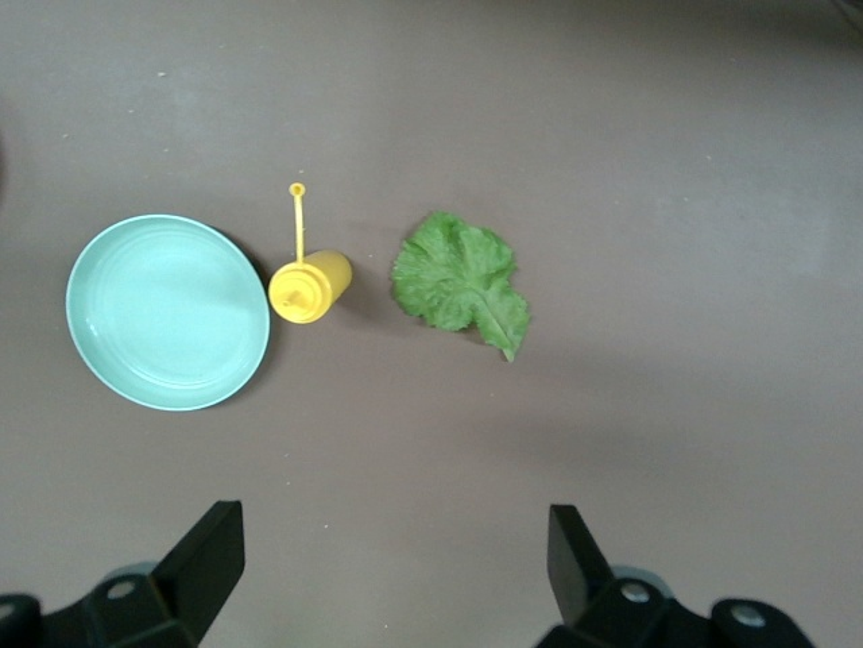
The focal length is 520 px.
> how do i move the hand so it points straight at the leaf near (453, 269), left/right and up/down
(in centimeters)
3.3 centimeters right and 7.4 centimeters up
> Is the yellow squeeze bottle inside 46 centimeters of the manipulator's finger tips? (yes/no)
yes
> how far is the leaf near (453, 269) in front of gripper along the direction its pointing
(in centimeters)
approx. 35.9 centimeters
